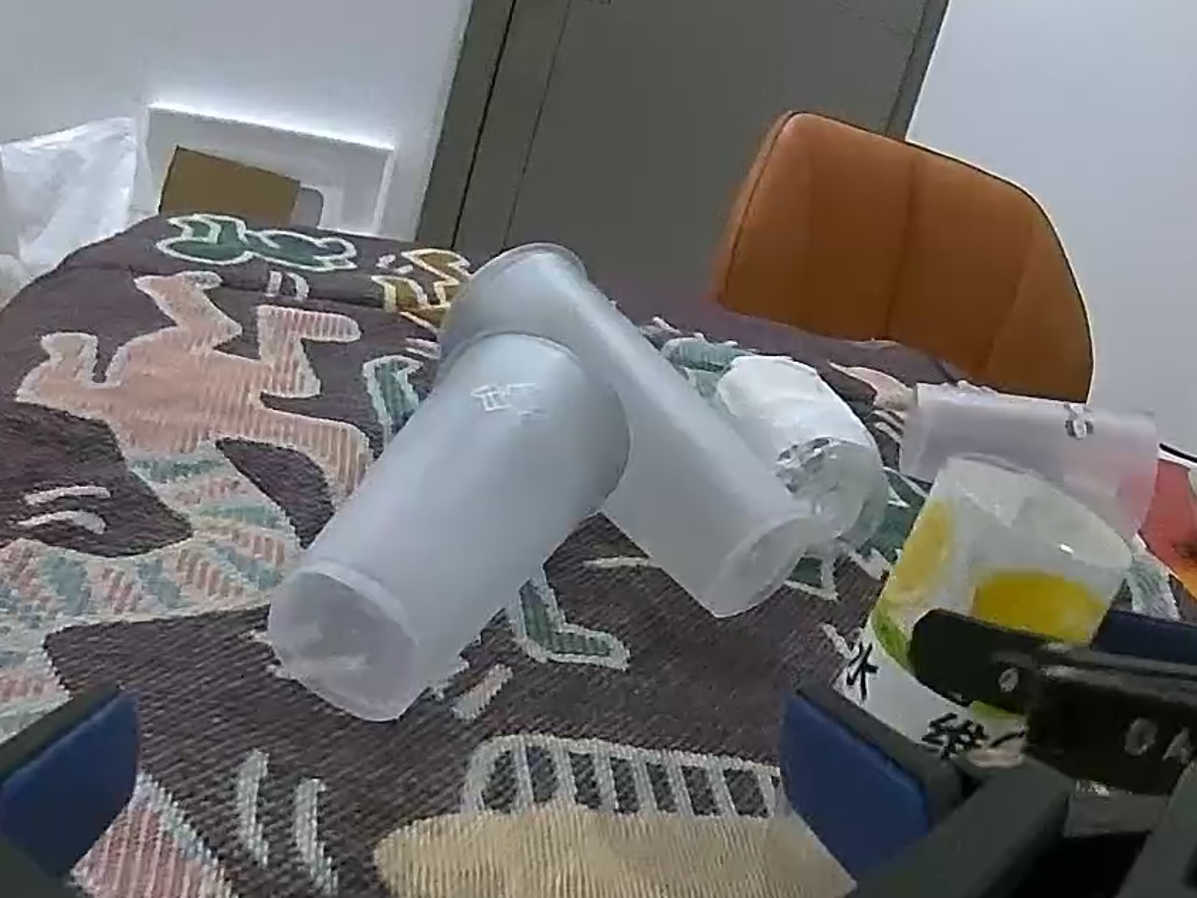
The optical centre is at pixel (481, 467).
Assuming the axes x right, y up, z forward, what is the location of the frosted plastic cup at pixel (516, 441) in m relative to the camera? Answer: [0.018, 0.003, 0.356]
